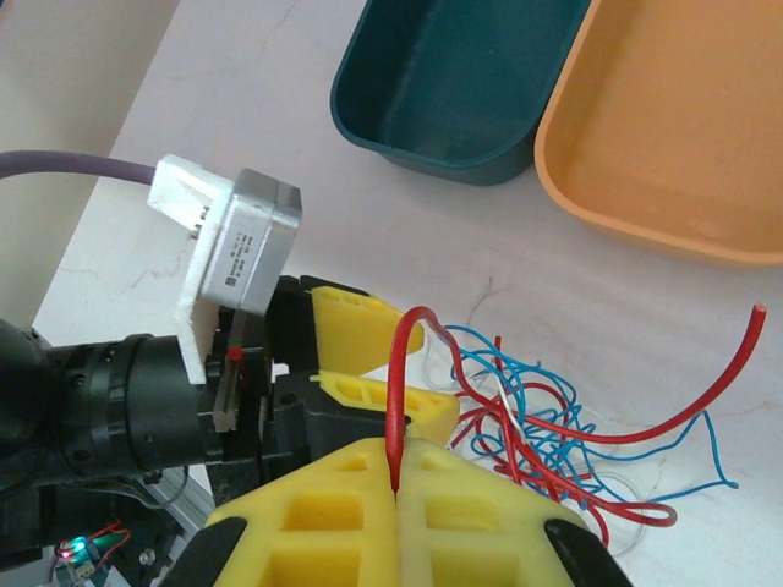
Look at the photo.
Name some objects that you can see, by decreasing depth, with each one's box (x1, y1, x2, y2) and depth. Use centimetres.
- dark green plastic bin: [332, 0, 588, 185], 38.6 cm
- orange plastic bin: [536, 0, 783, 265], 31.2 cm
- blue wire: [445, 325, 739, 501], 30.3 cm

